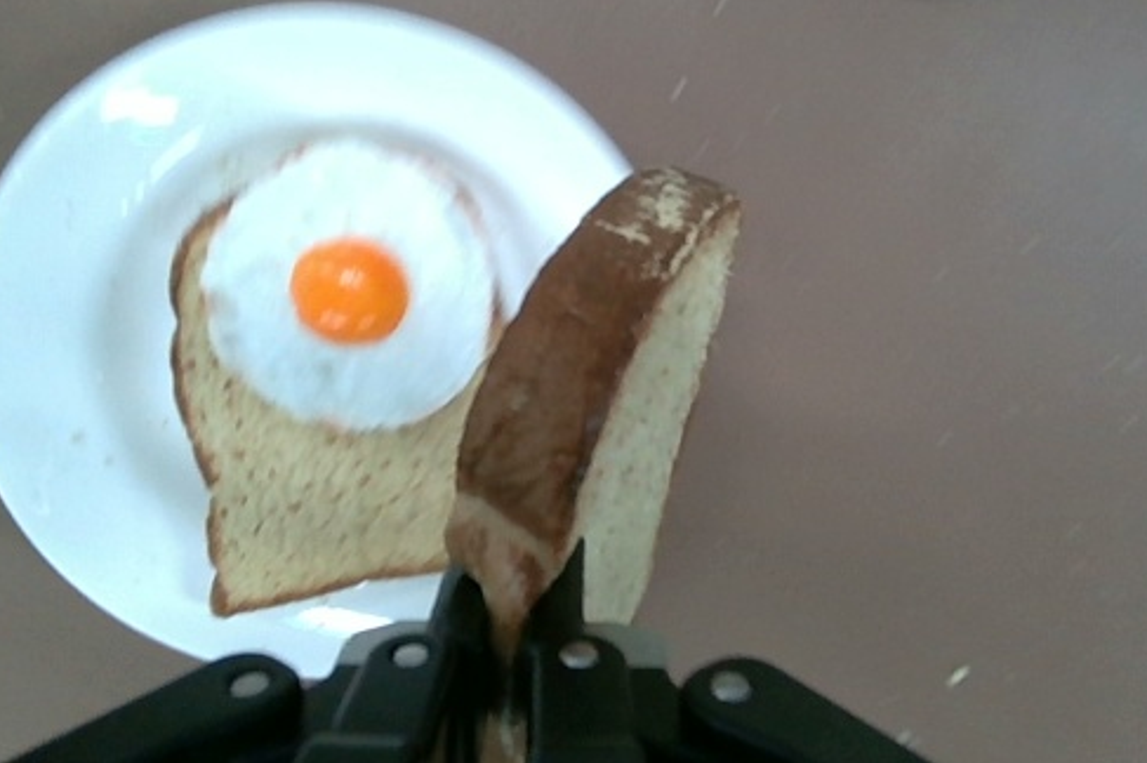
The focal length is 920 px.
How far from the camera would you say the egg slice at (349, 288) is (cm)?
Roughly 28.5cm
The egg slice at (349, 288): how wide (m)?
Roughly 0.094m
